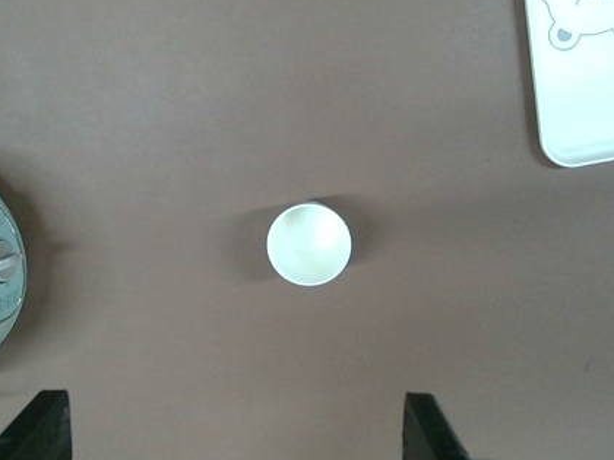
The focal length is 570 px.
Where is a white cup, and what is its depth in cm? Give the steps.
Pixel: (307, 238)
Edge pixels: (279, 273), (338, 214)
Apparent size = √((338 - 279)² + (273 - 214)²) = 83 px
Physical size ≈ 8.8 cm
Distance = focal length × physical size / apparent size = 570 × 8.8 / 83 = 60.4 cm
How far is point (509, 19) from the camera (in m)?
0.56
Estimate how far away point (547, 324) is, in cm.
61.4
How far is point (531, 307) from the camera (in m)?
0.61
